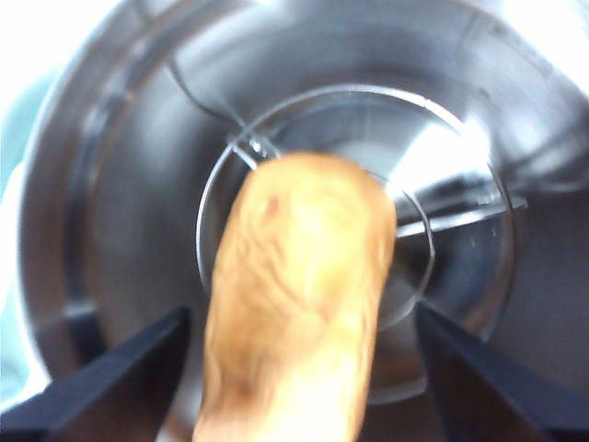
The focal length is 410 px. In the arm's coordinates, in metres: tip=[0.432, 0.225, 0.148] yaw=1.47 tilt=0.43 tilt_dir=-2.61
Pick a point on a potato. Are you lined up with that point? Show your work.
Potato: pixel (306, 253)
Spot straight below the gripper: (305, 319)
Offset right in the image ≈ 0.007 m
Offset up in the image ≈ 0.023 m
Image right, in the arm's axes = (cos(yaw), sin(yaw)) = (cos(1.47), sin(1.47)) = (0.101, 0.995)
Image up, in the arm's axes = (-sin(yaw), cos(yaw)) = (-0.995, 0.101)
Move = offset right × image right + offset up × image up = 0.007 × (0.101, 0.995) + 0.023 × (-0.995, 0.101) = (-0.022, 0.009) m
Target = tip + move = (0.432, 0.225) + (-0.022, 0.009) = (0.410, 0.234) m
Length of the move = √((-0.022)² + 0.009²) = 0.024 m
Lined up (within 0.02 m)? 0.024 ≥ 0.02, so no
